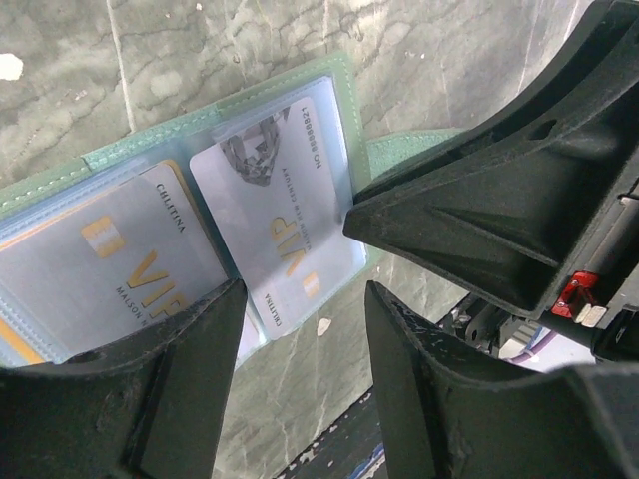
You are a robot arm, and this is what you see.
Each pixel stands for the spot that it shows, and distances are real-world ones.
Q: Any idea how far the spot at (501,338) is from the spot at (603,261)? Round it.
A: About 22 cm
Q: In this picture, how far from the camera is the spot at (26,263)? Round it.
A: About 11 cm
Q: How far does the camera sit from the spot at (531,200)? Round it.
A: About 13 cm
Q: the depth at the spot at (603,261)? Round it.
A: About 13 cm
